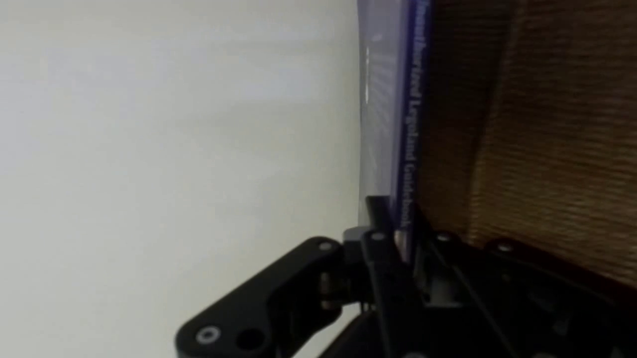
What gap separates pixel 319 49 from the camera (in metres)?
0.287

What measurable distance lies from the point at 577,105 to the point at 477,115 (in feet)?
0.137

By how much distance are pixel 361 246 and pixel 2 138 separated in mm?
303

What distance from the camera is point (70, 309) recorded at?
1.174 feet

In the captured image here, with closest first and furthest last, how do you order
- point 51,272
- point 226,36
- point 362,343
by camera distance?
point 362,343
point 226,36
point 51,272

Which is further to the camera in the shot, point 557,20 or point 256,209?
point 256,209

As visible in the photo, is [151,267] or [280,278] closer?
[280,278]

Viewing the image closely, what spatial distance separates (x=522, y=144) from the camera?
6.82 inches

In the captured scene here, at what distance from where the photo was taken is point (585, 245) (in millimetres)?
167

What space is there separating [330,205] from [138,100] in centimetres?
18.5

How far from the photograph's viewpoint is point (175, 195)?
32.2cm

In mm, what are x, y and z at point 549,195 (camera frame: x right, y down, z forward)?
(106, 7, 171)

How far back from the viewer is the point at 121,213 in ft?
1.055

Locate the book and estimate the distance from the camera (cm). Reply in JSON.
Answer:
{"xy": [411, 114], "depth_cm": 12.3}

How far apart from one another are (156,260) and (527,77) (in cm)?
33.2

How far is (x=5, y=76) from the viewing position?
260 mm

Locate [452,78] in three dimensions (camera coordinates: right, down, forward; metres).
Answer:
(0.068, -0.053, 0.189)

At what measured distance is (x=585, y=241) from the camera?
166 mm
